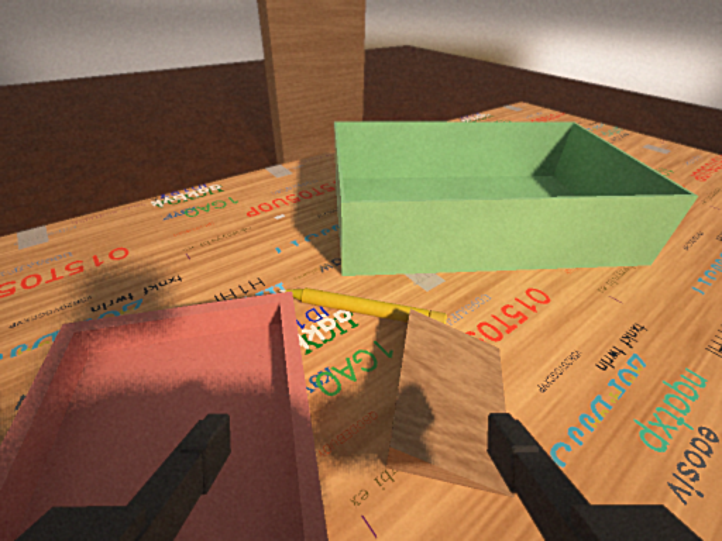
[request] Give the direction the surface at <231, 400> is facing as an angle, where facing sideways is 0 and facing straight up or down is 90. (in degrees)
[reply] 90°
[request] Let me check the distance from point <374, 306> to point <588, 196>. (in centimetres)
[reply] 14.0cm
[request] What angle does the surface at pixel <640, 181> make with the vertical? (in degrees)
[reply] 0°
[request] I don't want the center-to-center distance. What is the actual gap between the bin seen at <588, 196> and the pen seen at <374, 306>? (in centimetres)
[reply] 2.3cm
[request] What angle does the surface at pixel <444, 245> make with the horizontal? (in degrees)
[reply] 90°
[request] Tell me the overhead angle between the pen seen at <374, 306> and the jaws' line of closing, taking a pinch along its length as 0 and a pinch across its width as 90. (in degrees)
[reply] 13°
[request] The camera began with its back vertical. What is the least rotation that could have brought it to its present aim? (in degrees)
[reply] 39°
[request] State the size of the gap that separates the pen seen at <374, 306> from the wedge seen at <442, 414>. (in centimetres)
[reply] 0.4cm
